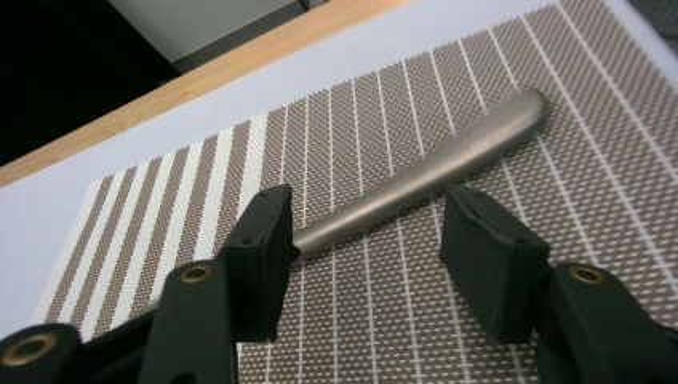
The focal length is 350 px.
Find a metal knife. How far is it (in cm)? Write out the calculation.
Position in the image: (448, 160)
Endpoints: (303, 252), (545, 103)
Apparent span = √((545 - 303)² + (252 - 103)²) = 284 px
Actual span ≈ 10.0 cm
Depth = focal length · actual span / apparent span = 350 · 10.0 / 284 = 12.3 cm
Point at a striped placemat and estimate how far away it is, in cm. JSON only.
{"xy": [382, 320], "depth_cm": 11.0}
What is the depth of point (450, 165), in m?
0.12
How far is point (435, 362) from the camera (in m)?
0.10
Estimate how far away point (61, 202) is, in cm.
25.3
